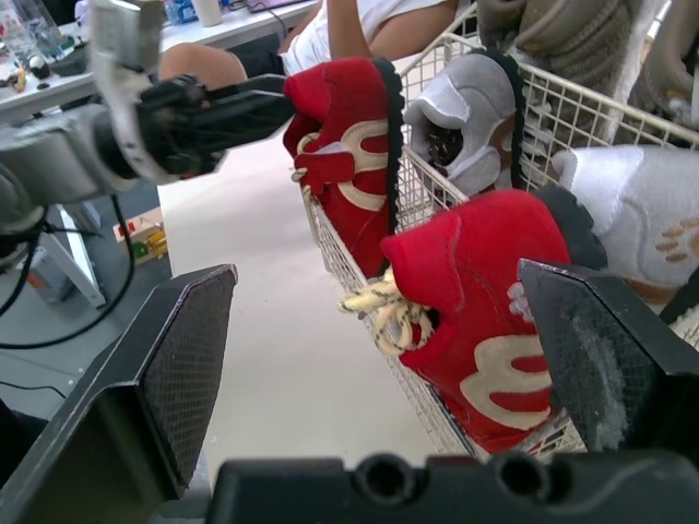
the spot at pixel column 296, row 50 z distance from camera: 107.4cm
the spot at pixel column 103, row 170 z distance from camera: 29.5cm
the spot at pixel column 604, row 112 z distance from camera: 20.5cm
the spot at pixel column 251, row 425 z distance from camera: 31.1cm
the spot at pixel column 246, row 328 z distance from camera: 37.8cm
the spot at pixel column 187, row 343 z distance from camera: 7.4cm
